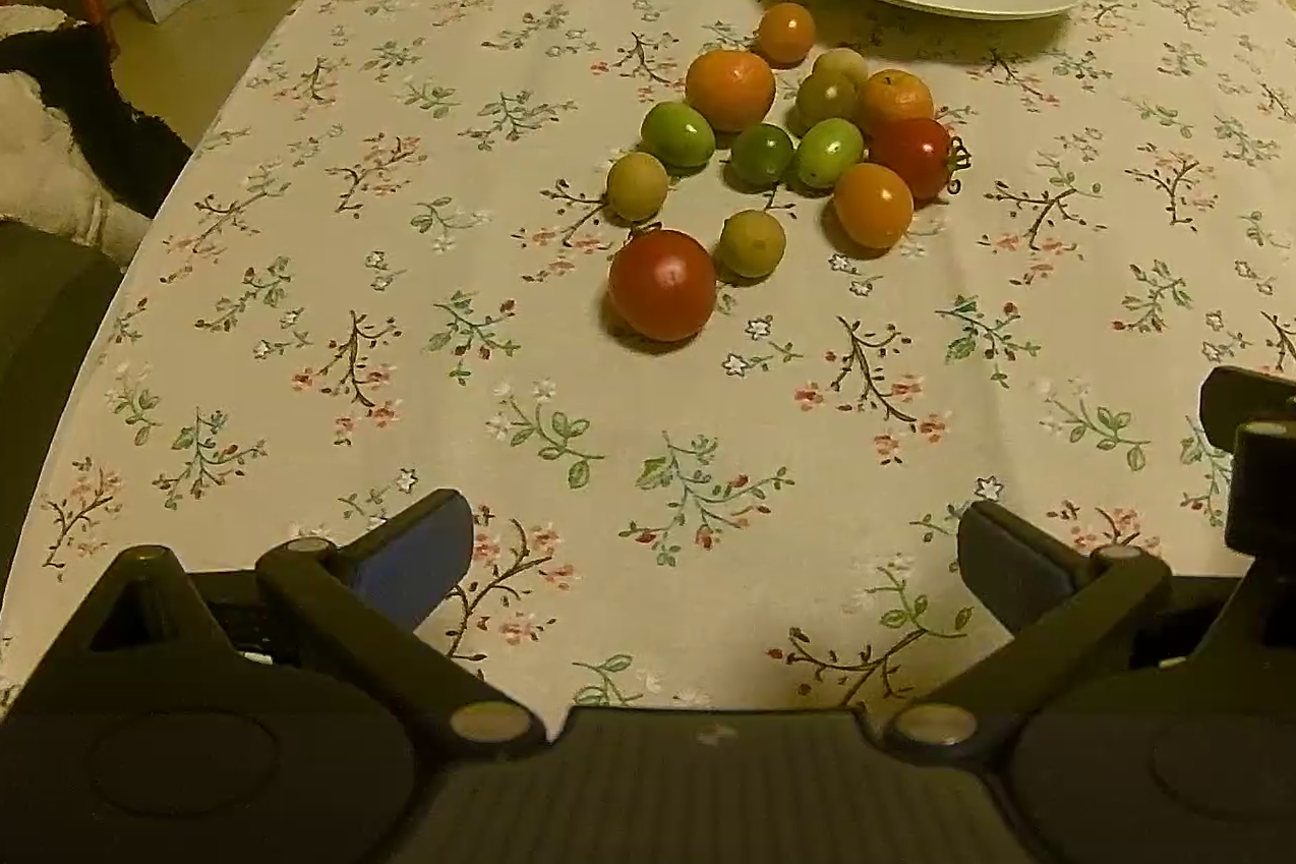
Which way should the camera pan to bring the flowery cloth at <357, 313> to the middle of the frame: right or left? left
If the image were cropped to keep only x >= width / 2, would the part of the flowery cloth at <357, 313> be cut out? yes
